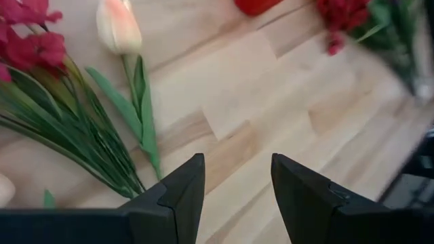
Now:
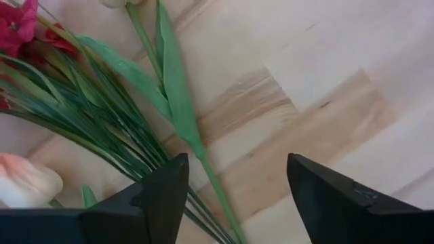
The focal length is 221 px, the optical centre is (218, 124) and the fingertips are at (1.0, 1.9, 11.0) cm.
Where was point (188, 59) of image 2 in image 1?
[154, 98]
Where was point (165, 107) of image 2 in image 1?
[138, 128]
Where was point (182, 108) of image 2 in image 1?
[149, 130]
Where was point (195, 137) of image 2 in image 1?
[155, 151]
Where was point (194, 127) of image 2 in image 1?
[154, 144]
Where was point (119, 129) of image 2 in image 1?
[97, 141]
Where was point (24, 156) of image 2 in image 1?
out of view
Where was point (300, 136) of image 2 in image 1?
[216, 154]
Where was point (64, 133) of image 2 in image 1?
[43, 140]
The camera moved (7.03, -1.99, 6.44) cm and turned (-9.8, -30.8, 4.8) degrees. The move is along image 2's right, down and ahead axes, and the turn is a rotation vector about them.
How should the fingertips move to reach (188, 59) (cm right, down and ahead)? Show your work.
Match in image 1: (154, 98)
Lens distortion: small
Corrected for the turn = (154, 98) rotated by (9.8, 30.8, -4.8) degrees = (272, 59)
Shift in x = 272 - 188 = 84 px
Pixels from centre = 272 - 218 = 54 px
Depth = (focal length * move right - pixels from centre * move ahead) / shift = (221 * 7.03 - 54 * 6.44) / 84 = (1553.63 - 347.76) / 84 = 1205.87 / 84 = 14.4 cm
Right of the camera = (x - centre x) * depth / focal length = (188 - 218) * 14.4 / 221 = -2.0 cm
Down from the camera = (y - centre y) * depth / focal length = (59 - 124) * 14.4 / 221 = -4.2 cm
Offset = (right, down, depth) - fingertips = (-2.0, -4.2, 14.4) - (1.0, 1.9, 11.0) = (-3.0, -6.1, 3.4) cm
If I closed now, would that point be between the fingertips? no
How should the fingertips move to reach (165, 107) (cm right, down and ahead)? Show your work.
Match in image 1: (138, 128)
Lens distortion: small
Corrected for the turn = (138, 128) rotated by (9.8, 30.8, -4.8) degrees = (260, 91)
Shift in x = 260 - 165 = 95 px
Pixels from centre = 260 - 218 = 42 px
Depth = (focal length * move right - pixels from centre * move ahead) / shift = (221 * 7.03 - 42 * 6.44) / 95 = (1553.63 - 270.48) / 95 = 1283.15 / 95 = 13.5 cm
Right of the camera = (x - centre x) * depth / focal length = (165 - 218) * 13.5 / 221 = -3.2 cm
Down from the camera = (y - centre y) * depth / focal length = (107 - 124) * 13.5 / 221 = -1.0 cm
Offset = (right, down, depth) - fingertips = (-3.2, -1.0, 13.5) - (1.0, 1.9, 11.0) = (-4.2, -2.9, 2.5) cm
If I closed now, would that point be between the fingertips? no
